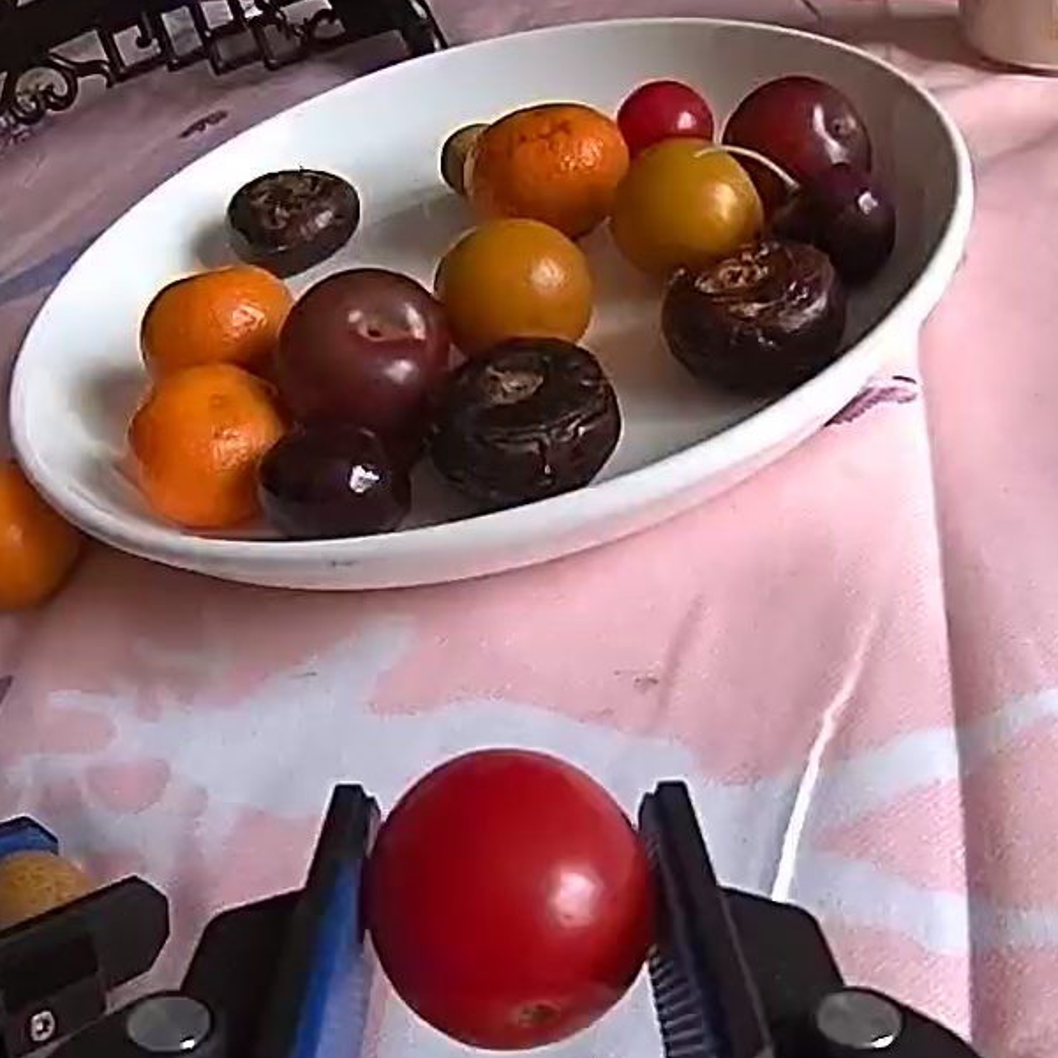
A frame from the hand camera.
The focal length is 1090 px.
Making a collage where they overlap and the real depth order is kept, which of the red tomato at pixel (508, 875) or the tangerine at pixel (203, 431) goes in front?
The red tomato.

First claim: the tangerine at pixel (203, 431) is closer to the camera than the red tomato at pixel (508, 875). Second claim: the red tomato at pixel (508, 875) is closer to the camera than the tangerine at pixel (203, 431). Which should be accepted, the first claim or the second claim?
The second claim.

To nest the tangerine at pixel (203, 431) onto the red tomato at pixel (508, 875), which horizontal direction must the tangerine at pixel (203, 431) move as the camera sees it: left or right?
Right.

